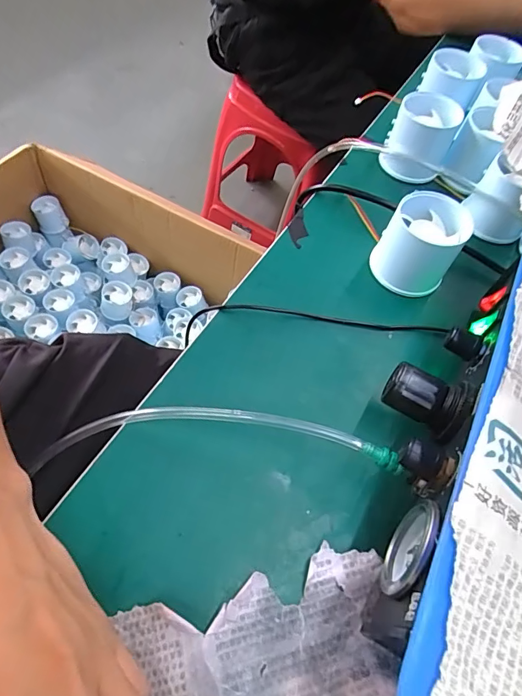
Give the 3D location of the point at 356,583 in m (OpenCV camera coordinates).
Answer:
(0.048, 0.118, 0.218)

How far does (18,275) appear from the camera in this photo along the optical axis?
79.3 centimetres

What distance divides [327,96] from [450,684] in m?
0.866

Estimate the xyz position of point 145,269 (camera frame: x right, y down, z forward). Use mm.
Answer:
(-242, -165, 911)

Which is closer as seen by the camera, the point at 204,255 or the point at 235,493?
the point at 235,493

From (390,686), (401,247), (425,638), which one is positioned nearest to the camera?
(425,638)

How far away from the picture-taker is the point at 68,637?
164 mm

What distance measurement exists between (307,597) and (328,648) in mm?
23

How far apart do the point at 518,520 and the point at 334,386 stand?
5.55 inches

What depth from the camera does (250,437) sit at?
0.253 m

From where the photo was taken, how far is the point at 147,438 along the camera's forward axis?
9.77 inches

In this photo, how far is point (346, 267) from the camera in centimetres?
33.3

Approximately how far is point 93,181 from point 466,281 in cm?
70.9

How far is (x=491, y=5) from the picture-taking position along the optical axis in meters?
0.569

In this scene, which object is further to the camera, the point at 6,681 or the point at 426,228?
the point at 426,228

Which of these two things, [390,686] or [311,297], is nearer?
[390,686]

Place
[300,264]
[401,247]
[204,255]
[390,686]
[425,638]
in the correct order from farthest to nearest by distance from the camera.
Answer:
[204,255] > [300,264] > [401,247] > [390,686] > [425,638]

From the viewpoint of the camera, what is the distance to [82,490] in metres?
0.229

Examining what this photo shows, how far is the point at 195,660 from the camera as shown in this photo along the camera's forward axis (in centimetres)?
18.8

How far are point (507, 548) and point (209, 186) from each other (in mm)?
1218

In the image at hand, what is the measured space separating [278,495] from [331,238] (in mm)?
202

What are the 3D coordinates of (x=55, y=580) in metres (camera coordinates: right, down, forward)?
(-0.086, 0.097, 0.182)

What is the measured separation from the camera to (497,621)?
137mm
